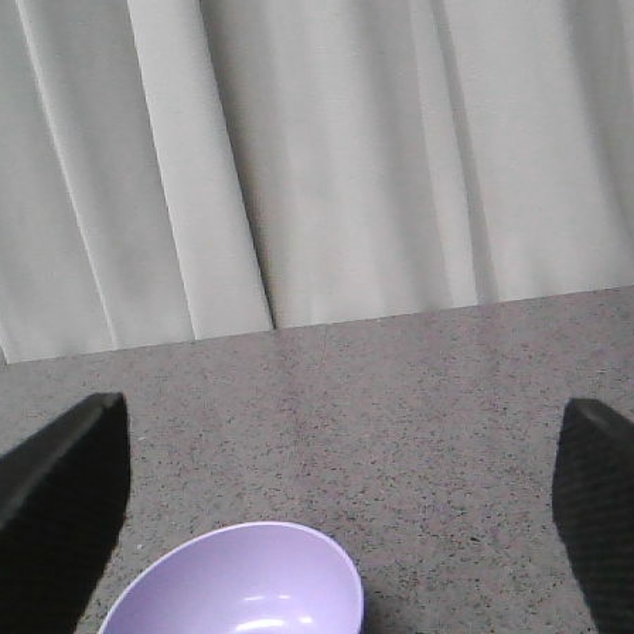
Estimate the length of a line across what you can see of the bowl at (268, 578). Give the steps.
True size ≈ 12.3 cm
Endpoints: (137, 578), (358, 578)
Apparent size = 358 − 137 = 221 px
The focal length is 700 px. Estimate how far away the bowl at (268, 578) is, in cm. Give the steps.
Distance from the camera = focal length × true size ÷ apparent size = 700 × 12.3 ÷ 221 = 39.0 cm
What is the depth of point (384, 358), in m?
0.69
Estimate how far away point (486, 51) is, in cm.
71.1
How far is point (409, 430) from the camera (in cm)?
57.0
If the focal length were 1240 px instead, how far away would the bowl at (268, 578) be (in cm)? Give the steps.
Distance from the camera = focal length × true size ÷ apparent size = 1240 × 12.3 ÷ 221 = 69.0 cm
